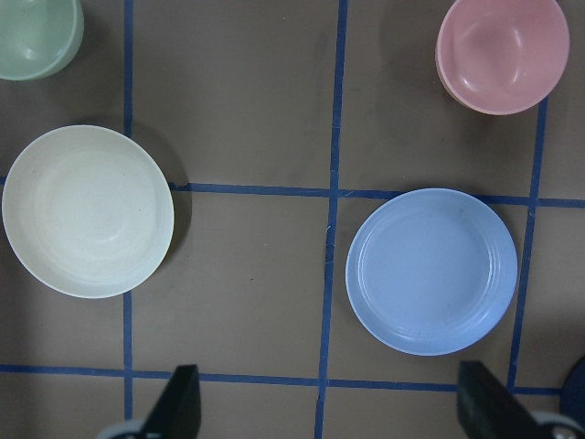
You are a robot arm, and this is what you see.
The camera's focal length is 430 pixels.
How far ahead of the fingertips, along the gripper's axis, is the blue plate at (x=431, y=269)? Report lengths in inches. Reply in plain English. Answer: The approach-axis offset between the TCP and the blue plate at (x=431, y=269) is 14.0 inches.
With respect to the gripper, is the blue plate at (x=431, y=269) located on the left or on the right? Reply in plain English. Answer: To bring the tool in line with the blue plate at (x=431, y=269), nudge it right.
